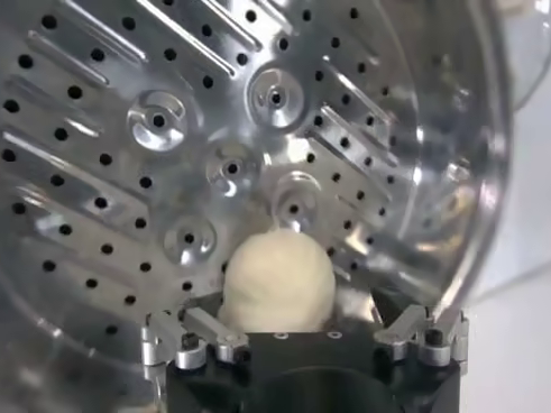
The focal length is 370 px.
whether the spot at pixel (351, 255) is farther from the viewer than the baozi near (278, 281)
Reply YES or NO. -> YES.
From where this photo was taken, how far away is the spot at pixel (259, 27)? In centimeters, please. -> That's 22.0 cm.
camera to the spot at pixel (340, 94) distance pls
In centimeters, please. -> It's roughly 24.6 cm from the lens.
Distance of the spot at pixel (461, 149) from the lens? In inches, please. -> 9.1 in or so.
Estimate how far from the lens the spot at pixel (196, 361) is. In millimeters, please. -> Roughly 145 mm from the viewpoint.
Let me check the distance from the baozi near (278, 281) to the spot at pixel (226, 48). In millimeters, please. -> Around 144 mm, point to point.
